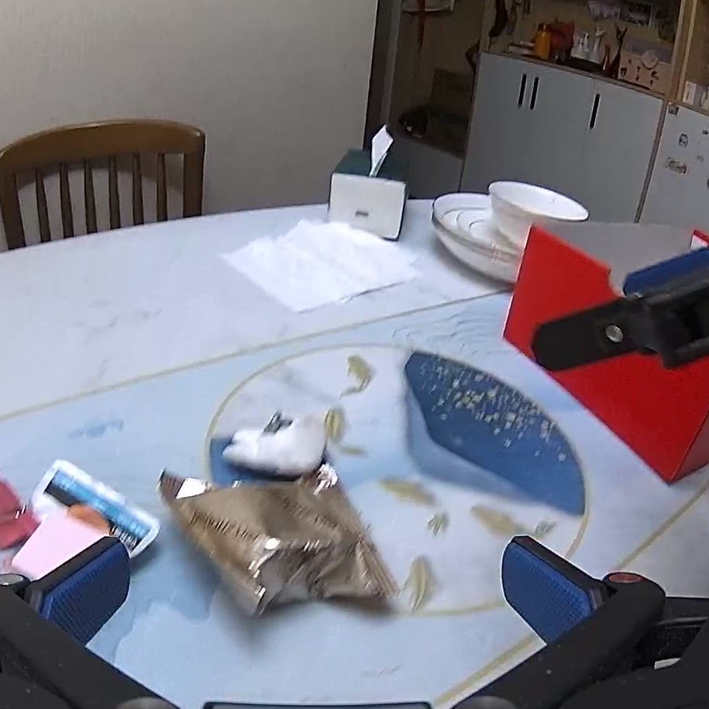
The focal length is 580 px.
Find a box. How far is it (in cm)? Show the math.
Pixel: (368, 203)
Edge pixels: (330, 189), (405, 197)
Size in pixels = √((405 − 330)² + (197 − 189)²) = 75 px
Real size ≈ 8.6 cm
Distance = focal length × real size ÷ size in pixels = 580 × 8.6 ÷ 75 = 66.5 cm
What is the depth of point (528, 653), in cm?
25.2
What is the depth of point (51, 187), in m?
1.100
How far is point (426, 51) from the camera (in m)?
2.707
